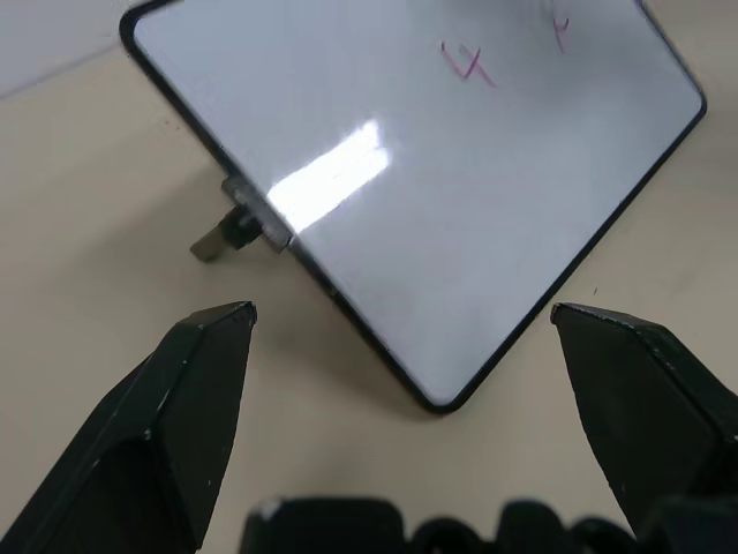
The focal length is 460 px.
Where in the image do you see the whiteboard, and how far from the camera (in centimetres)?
(x=462, y=209), 20 cm
